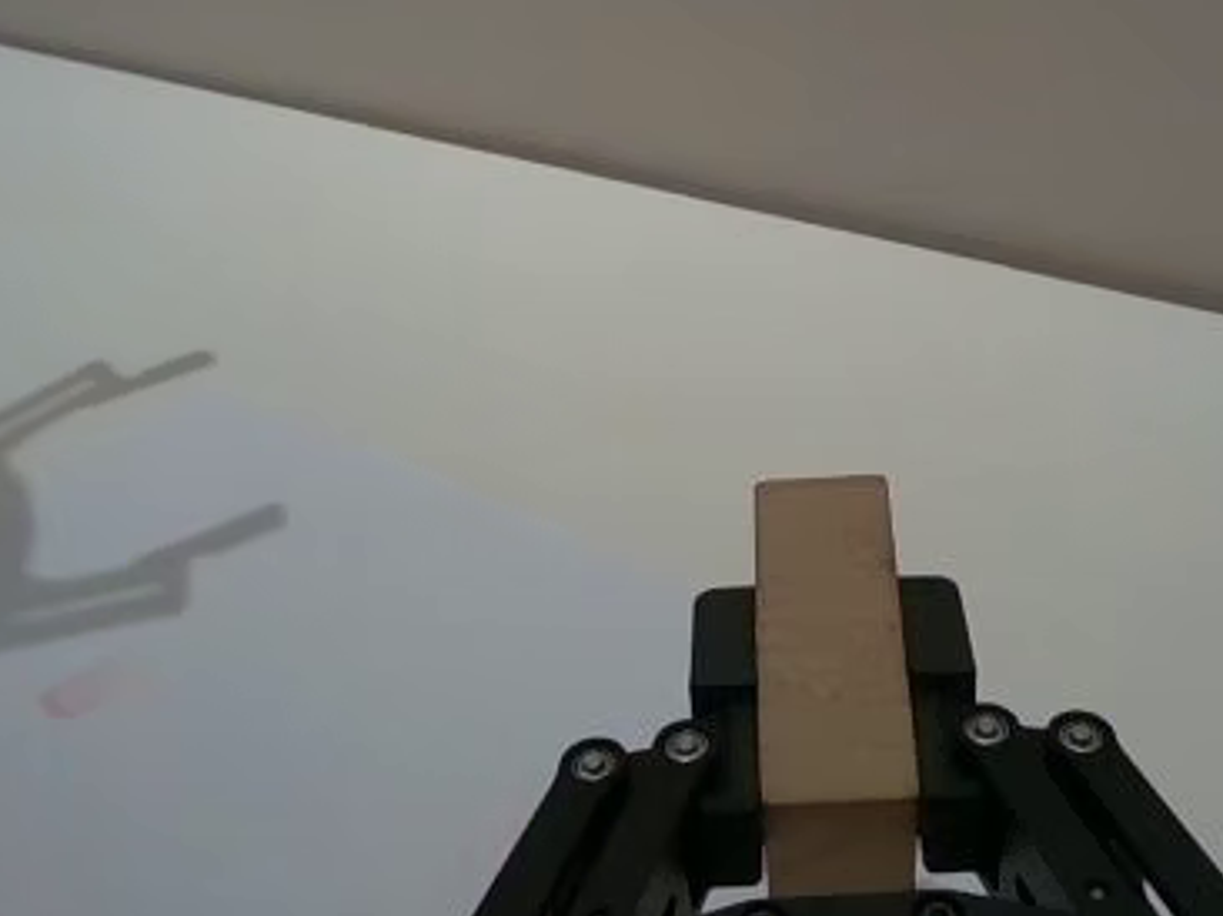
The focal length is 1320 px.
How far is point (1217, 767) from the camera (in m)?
0.285
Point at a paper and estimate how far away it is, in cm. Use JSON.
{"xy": [128, 820], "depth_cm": 28.1}
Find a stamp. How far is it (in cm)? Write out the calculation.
Pixel: (823, 573)
Edges: (759, 688), (909, 682)
Apparent span = √((909 − 759)² + (688 − 682)²) = 150 px
Actual span ≈ 1.7 cm
Depth = focal length × actual span / apparent span = 1320 × 1.7 / 150 = 15.0 cm
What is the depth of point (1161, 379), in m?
0.382
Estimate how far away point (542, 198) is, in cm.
47.5
